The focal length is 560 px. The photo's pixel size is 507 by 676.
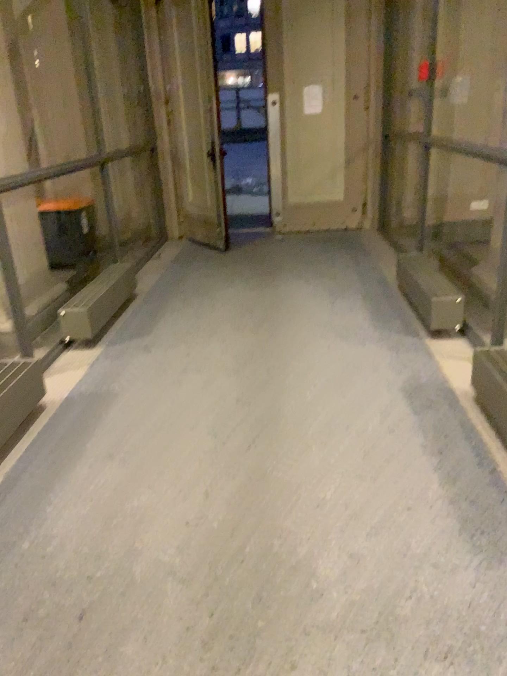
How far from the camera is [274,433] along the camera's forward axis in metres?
2.60

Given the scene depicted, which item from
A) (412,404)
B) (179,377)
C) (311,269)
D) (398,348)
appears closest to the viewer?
(412,404)

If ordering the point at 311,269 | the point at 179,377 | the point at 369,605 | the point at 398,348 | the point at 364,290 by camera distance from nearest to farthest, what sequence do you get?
1. the point at 369,605
2. the point at 179,377
3. the point at 398,348
4. the point at 364,290
5. the point at 311,269

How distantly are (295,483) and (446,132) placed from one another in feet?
11.6

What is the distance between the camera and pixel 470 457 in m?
2.33

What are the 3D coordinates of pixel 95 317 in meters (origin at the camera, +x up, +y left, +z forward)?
(0.09, 1.07, 3.80)

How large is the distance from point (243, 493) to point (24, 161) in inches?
117

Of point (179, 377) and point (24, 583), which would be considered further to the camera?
point (179, 377)

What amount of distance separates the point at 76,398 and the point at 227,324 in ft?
4.00

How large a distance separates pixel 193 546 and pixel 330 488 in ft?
1.93

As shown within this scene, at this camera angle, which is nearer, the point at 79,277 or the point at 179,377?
the point at 179,377

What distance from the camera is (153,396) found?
2984mm

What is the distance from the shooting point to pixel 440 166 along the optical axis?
476 cm

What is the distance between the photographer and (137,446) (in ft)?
8.39

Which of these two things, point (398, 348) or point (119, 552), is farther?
point (398, 348)

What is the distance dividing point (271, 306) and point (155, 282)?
125cm

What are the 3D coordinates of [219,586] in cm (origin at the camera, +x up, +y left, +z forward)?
(-82, 11, 179)

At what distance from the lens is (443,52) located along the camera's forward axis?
4.41 m

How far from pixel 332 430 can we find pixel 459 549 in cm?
83

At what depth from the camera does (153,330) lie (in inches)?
152

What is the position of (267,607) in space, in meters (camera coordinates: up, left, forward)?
(-0.84, -0.04, 1.70)

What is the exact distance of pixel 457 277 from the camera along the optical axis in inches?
147

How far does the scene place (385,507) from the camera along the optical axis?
6.86ft
